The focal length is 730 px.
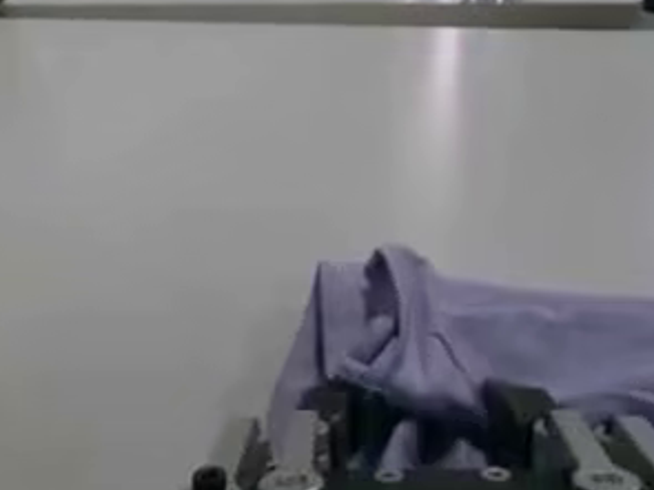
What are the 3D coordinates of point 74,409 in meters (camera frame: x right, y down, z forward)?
(-0.080, 0.052, 0.242)

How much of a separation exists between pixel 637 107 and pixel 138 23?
398 mm

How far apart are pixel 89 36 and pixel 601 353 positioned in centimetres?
47.5

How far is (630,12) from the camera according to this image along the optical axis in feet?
2.058

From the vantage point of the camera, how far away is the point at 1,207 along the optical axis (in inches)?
14.03

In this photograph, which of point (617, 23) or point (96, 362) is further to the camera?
point (617, 23)

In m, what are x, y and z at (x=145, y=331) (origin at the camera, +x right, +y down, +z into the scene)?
(-0.066, 0.031, 0.273)

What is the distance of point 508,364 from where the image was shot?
0.257 meters

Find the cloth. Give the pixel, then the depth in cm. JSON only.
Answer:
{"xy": [626, 362], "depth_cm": 25.6}

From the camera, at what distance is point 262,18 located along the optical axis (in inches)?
26.12

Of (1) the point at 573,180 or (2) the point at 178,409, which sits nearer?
(2) the point at 178,409

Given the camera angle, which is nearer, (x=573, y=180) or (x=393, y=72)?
(x=573, y=180)

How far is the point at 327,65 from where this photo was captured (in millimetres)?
512

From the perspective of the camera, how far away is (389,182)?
1.191ft

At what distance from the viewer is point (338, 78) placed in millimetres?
486

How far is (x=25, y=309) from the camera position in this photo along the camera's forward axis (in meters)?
0.288

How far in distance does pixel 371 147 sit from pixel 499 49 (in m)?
0.190

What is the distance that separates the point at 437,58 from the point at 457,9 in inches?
6.07
